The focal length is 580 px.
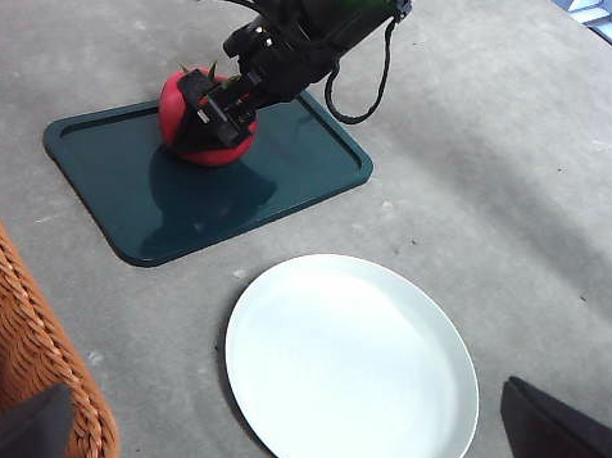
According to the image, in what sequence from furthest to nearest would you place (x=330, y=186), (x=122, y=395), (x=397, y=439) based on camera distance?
(x=330, y=186), (x=397, y=439), (x=122, y=395)

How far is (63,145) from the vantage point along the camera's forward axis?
1.604 feet

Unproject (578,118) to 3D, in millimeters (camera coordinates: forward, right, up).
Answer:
(783, 354, 143)

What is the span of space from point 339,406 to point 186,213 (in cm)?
19.8

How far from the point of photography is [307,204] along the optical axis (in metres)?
0.528

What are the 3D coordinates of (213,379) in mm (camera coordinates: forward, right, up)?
(390, -63, -102)

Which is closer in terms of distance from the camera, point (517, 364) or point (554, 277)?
point (517, 364)

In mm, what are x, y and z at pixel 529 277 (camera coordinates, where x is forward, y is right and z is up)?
(549, 207, -46)

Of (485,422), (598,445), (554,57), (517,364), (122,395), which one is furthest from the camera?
(554,57)

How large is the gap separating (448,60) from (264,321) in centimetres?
51.7

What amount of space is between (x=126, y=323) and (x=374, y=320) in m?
0.187

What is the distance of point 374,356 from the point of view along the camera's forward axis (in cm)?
43.5

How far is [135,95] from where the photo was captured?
1.867 ft

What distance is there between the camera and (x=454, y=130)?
2.244ft

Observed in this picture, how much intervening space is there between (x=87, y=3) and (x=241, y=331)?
0.446 meters

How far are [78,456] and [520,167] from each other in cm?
55.4

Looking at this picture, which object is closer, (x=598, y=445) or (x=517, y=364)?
(x=598, y=445)

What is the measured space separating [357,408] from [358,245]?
157 mm

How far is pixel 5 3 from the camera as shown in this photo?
60.9 centimetres

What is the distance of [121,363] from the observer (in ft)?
1.242

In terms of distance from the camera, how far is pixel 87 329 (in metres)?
0.389

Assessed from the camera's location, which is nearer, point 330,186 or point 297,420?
point 297,420

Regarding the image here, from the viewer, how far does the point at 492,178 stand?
0.639m
